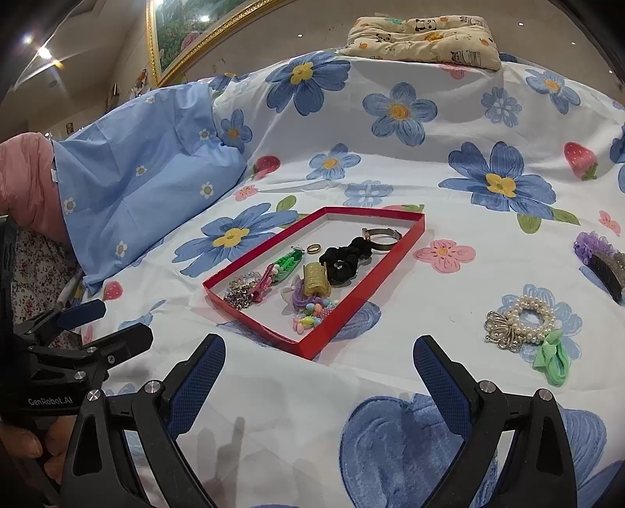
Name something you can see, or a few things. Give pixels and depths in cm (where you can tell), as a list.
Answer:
- silver brooch (501, 330): 16.7 cm
- panda-print cushion (425, 39)
- purple flower clip (602, 259)
- ring (313, 249)
- pearl scrunchie (533, 319)
- black scrunchie (344, 256): 31.0 cm

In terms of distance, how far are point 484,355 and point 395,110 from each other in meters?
0.553

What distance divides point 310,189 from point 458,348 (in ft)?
1.640

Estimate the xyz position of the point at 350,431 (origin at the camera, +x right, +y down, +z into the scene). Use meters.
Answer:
(0.020, 0.098, 0.119)

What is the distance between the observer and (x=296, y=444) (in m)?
0.120

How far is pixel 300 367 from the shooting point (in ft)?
0.539

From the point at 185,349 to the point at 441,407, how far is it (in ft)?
0.654

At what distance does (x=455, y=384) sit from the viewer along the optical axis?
69 millimetres

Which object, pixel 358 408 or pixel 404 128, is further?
pixel 404 128

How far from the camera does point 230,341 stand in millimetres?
195

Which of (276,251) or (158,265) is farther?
(158,265)

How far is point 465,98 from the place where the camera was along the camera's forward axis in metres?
0.385

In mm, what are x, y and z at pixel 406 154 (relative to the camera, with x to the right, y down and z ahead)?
(214, -275, 508)

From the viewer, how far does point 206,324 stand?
0.740 feet

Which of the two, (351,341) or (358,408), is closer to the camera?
(358,408)

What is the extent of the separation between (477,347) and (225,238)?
0.484 metres

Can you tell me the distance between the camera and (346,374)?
0.499 ft

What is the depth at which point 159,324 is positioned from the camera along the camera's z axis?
8.33 inches
